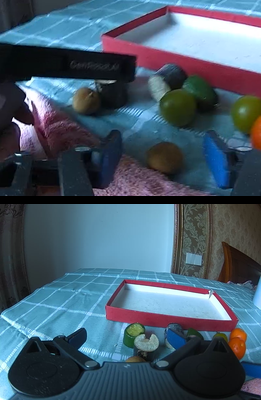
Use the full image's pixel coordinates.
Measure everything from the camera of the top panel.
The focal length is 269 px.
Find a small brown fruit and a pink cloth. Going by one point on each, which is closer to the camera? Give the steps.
Small brown fruit: at (165, 158), depth ≈ 18.9 cm
Pink cloth: at (137, 188), depth ≈ 16.5 cm
Compare the depths: 16.5 < 18.9
Closer to the camera: pink cloth
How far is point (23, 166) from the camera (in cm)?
7.6
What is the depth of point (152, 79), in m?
0.272
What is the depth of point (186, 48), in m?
0.398
